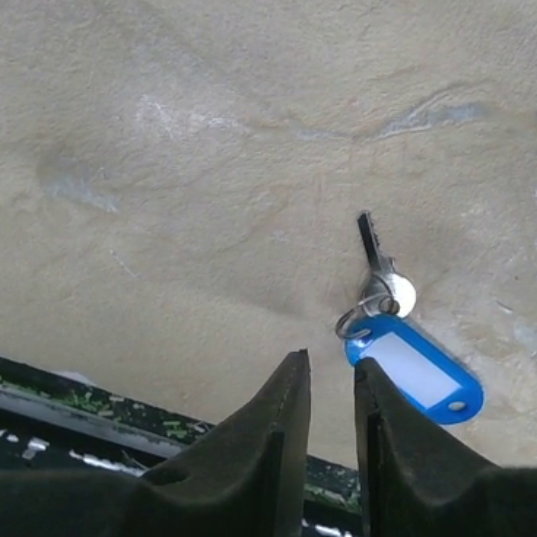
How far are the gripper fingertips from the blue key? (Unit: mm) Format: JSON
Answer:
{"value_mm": 34}
